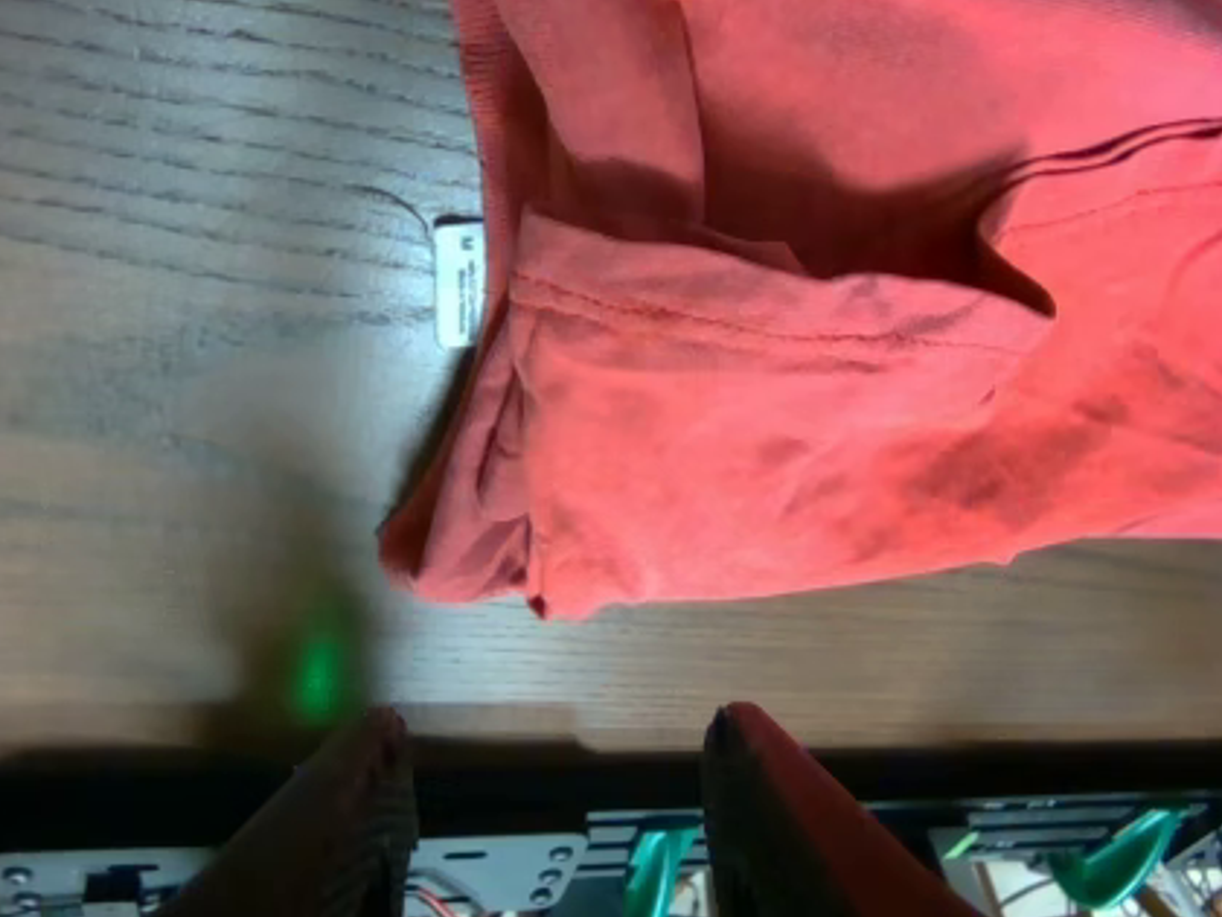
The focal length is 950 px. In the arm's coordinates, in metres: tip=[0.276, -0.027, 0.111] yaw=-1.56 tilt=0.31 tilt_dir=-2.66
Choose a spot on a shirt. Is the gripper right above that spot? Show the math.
Shirt: pixel (935, 330)
Spot straight below the gripper: (467, 174)
Gap right in the image ≈ 0.085 m
Gap up in the image ≈ -0.017 m
Image right, in the arm's axes = (cos(yaw), sin(yaw)) = (cos(-1.56), sin(-1.56)) = (0.011, -1.000)
Image up, in the arm's axes = (-sin(yaw), cos(yaw)) = (1.000, 0.011)
Move = gap right × image right + gap up × image up = 0.085 × (0.011, -1.000) + (-0.017) × (1.000, 0.011) = (-0.016, -0.085) m
Goal = tip + move = (0.276, -0.027) + (-0.016, -0.085) = (0.260, -0.112) m
Distance to move = √((-0.016)² + (-0.085)²) = 0.086 m
Lined up (within 0.02 m)? 0.086 ≥ 0.02, so no
